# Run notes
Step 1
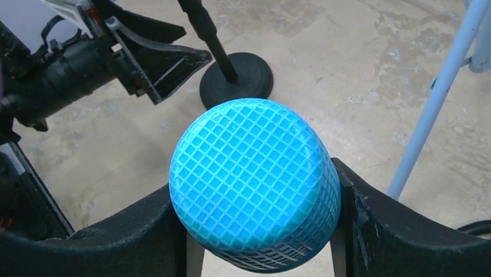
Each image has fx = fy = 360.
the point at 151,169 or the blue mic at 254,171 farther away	The point at 151,169.
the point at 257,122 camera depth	87 millimetres.
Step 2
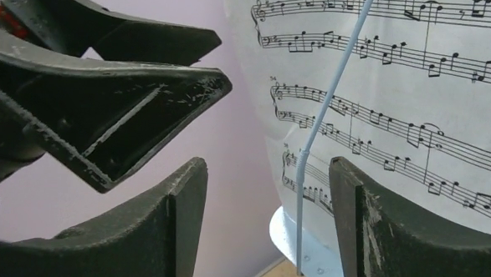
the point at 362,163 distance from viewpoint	187 millimetres.
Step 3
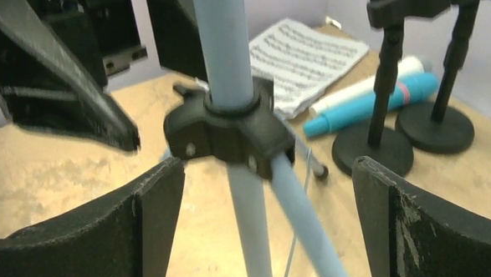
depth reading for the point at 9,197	509 millimetres.
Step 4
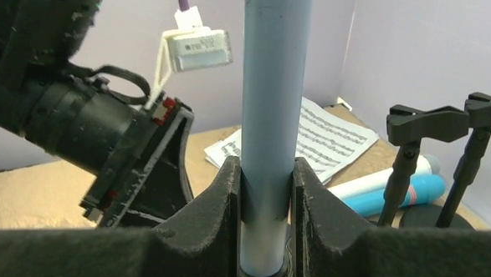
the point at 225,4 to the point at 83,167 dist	484 millimetres.
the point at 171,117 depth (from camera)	242 millimetres.
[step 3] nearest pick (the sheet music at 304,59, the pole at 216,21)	The pole.
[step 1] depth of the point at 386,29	502 millimetres.
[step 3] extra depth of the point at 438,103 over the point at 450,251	417 millimetres.
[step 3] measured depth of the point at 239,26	138 millimetres.
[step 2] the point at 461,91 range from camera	129 millimetres.
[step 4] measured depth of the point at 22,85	231 millimetres.
